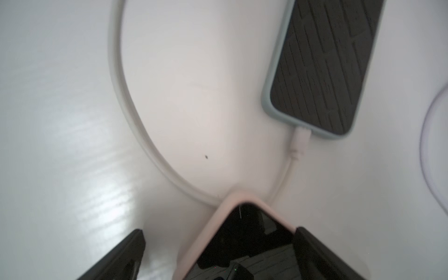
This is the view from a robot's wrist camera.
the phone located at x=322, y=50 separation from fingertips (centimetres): 13.0
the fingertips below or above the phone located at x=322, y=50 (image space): below
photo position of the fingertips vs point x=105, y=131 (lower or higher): lower
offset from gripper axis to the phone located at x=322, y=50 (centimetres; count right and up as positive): [6.9, 9.3]
